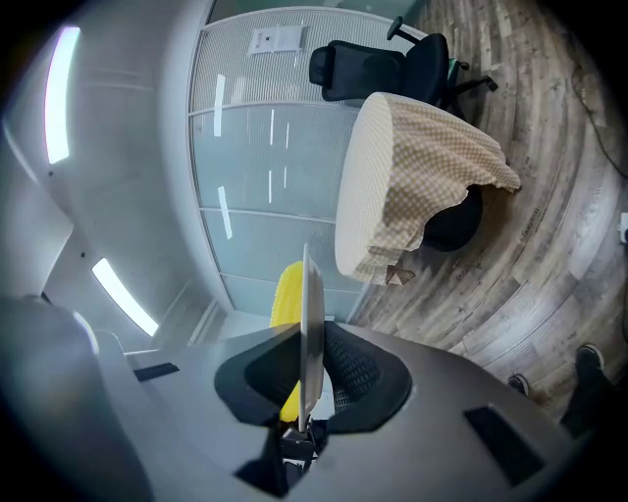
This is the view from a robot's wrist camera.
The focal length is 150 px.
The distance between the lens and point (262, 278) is 2.13 m.
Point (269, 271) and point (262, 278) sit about 0.22 m from each other.
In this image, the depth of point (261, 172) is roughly 1.29 m.
